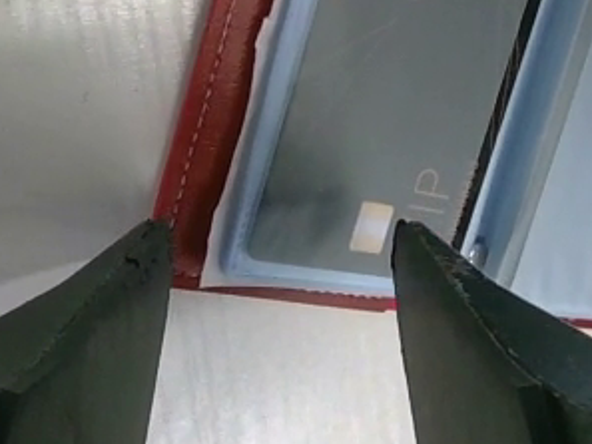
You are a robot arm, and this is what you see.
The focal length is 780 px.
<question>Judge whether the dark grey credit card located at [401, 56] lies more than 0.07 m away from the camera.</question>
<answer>Yes</answer>
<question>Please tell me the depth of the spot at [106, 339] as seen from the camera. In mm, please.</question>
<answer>Depth: 102 mm.</answer>
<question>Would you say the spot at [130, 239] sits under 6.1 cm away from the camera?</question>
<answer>No</answer>
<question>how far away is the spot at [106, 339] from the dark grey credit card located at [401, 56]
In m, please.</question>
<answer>Roughly 0.091 m.</answer>
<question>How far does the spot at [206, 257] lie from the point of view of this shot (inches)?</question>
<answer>It's roughly 6.2 in from the lens.</answer>
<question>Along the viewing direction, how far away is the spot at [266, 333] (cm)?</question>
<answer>Its depth is about 17.2 cm.</answer>
